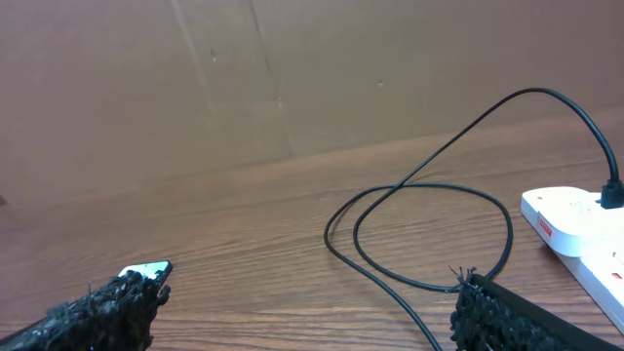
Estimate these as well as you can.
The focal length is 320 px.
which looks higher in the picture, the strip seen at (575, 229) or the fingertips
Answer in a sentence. In the picture, the strip seen at (575, 229) appears higher than the fingertips.
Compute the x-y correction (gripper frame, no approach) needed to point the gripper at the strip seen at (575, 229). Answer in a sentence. It's 215mm to the right and 75mm down.
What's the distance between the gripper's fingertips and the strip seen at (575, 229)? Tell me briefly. About 269mm.
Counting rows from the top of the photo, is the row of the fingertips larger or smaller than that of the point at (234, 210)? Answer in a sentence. The row number is larger for the fingertips.
